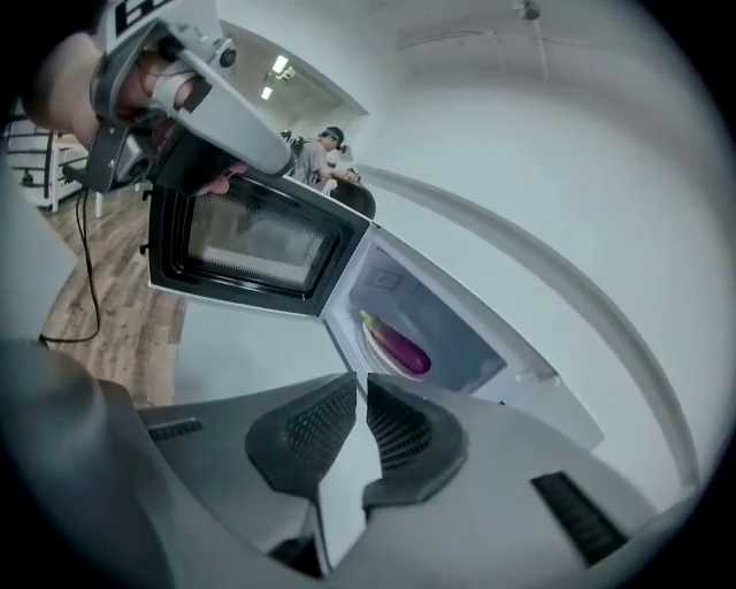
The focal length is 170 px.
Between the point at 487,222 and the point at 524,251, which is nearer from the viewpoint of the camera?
the point at 524,251

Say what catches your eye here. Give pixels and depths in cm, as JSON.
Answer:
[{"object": "purple eggplant", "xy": [403, 346], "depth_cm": 32.1}]

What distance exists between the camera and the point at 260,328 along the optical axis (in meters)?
0.30

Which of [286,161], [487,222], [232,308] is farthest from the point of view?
[487,222]

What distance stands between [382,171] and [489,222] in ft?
4.13

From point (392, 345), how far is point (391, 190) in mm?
1823

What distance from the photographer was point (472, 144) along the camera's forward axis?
1008 millimetres

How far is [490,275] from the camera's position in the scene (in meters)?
1.04

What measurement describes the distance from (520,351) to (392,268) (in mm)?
341

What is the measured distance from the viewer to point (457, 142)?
1092 millimetres

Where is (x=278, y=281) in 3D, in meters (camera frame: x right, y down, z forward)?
(-0.166, -0.015, 0.316)

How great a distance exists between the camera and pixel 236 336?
0.26m

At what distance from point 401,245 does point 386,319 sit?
0.27 metres

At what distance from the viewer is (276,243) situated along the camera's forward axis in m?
0.27

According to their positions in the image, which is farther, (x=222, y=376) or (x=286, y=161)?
(x=222, y=376)

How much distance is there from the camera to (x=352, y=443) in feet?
0.69

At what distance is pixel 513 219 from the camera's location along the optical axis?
0.84 m

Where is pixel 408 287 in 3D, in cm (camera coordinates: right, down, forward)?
(13.4, -0.6, 51.8)
